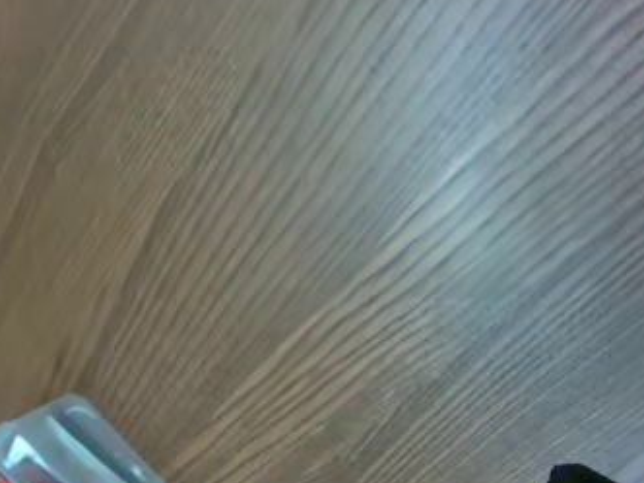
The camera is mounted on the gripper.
What's the depth to the spot at [224, 348]? (in centimeters) Tell me briefly.
Answer:
Estimated at 40.7 centimetres.
If I drew a straight line from the spot at [637, 386] to the spot at [16, 61], how long would it be? (in centimeters) Answer in a sentence.
Answer:
They're about 42.9 centimetres apart.
From this vantage point, how far off is the spot at [37, 322]? (in centimeters) Answer in a sentence.
Answer:
I'd estimate 46.4 centimetres.
